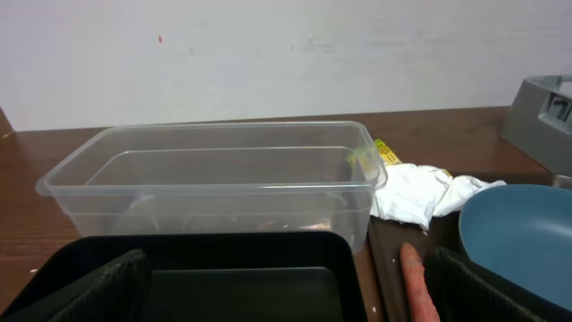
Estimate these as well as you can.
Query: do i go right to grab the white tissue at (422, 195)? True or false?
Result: true
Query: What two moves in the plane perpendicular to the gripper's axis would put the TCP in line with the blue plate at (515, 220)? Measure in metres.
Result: right 0.244 metres, then down 0.121 metres
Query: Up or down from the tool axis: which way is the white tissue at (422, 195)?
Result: down
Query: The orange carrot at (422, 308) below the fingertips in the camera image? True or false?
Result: true
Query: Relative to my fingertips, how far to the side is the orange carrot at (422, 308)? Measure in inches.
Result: right 4.2 inches
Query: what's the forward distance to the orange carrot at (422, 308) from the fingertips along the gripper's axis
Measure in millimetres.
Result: 81 millimetres
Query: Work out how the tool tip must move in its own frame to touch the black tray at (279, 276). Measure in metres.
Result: left 0.008 metres, then down 0.150 metres, then forward 0.130 metres
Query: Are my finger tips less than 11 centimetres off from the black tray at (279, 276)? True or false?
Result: false
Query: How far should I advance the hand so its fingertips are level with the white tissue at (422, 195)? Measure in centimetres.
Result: 20.8 centimetres
